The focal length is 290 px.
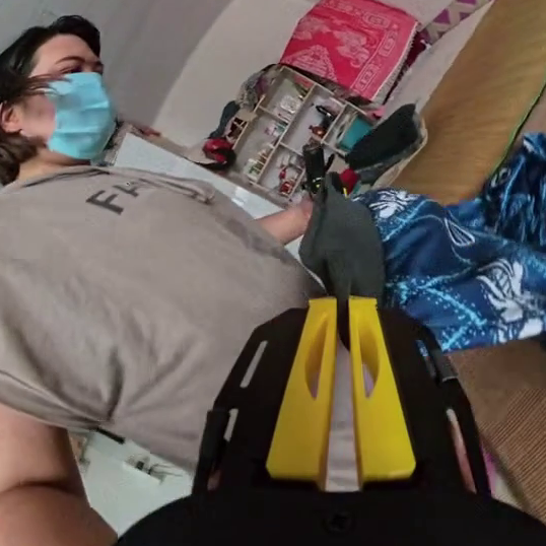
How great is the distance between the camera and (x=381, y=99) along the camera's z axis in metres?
1.820

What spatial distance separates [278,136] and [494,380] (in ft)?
8.208

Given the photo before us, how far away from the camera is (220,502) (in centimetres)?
4.7

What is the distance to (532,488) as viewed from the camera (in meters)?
0.143

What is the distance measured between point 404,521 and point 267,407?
0.149 feet

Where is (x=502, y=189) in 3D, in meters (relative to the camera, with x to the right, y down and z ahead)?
(0.347, -0.143, 0.340)

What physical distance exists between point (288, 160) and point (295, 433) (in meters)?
2.612

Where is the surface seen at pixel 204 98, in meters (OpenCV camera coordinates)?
(-0.717, -1.608, 2.460)

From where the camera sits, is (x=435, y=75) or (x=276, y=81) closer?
(x=435, y=75)

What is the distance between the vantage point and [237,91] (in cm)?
238.5

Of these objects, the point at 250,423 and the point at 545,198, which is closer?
the point at 250,423

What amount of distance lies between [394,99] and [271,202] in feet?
3.885

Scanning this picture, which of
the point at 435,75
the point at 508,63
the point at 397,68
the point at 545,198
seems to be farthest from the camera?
the point at 397,68

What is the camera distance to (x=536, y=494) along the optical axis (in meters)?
0.136

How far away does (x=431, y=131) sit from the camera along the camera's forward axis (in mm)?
807

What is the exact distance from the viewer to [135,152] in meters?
2.173

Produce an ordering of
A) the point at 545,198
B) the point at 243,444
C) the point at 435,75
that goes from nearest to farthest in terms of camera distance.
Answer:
1. the point at 243,444
2. the point at 545,198
3. the point at 435,75

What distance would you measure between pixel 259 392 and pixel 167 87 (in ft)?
10.299

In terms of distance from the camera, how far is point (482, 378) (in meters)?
0.274

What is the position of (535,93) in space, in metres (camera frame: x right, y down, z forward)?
(0.489, -0.390, 0.348)

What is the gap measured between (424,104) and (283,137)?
1464 mm

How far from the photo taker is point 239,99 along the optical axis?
7.456 feet
